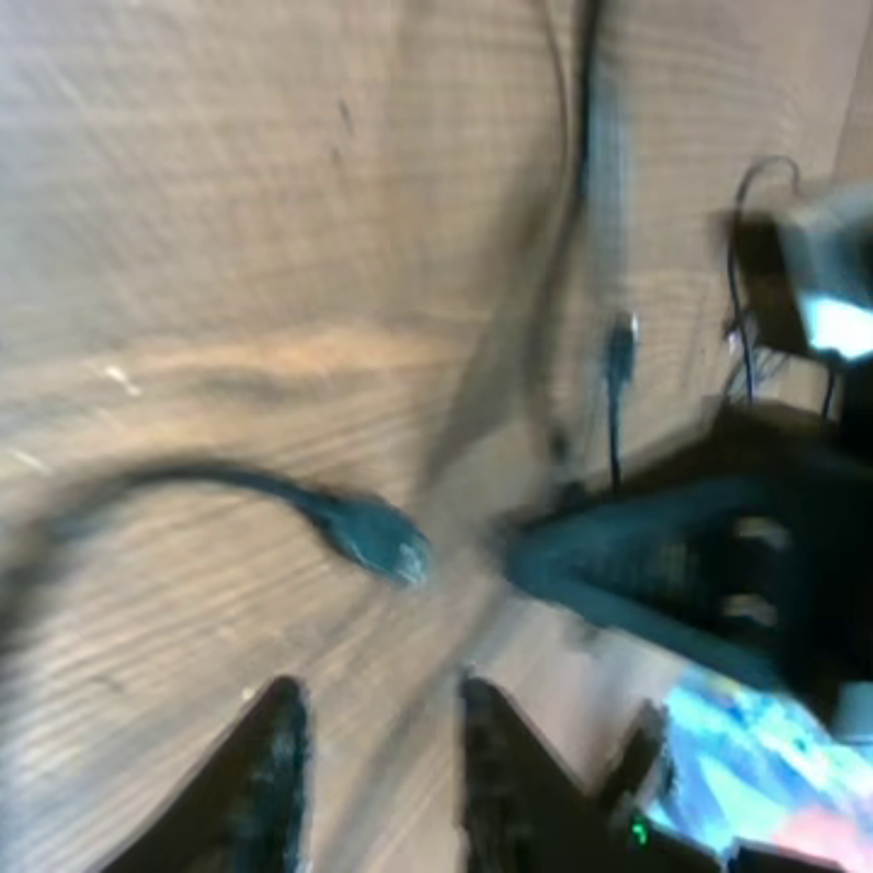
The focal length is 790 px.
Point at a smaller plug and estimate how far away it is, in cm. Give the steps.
Pixel: (372, 532)
Edges: (358, 564), (392, 505)
Span in pixels = sqrt((392 - 358)^2 + (564 - 505)^2) = 68 px
Physical span ≈ 1.8 cm
Distance = focal length * physical span / span in pixels = 790 * 1.8 / 68 = 20.9 cm
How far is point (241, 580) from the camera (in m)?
0.17
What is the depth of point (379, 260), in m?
0.18
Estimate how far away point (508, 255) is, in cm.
23.2
